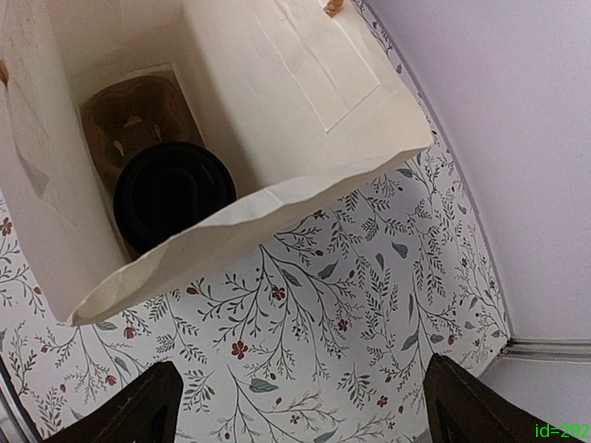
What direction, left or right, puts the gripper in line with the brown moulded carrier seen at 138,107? Left.
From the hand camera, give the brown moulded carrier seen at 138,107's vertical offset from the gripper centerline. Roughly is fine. 3 inches up.
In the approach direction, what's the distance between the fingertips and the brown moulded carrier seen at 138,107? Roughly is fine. Around 10 inches.
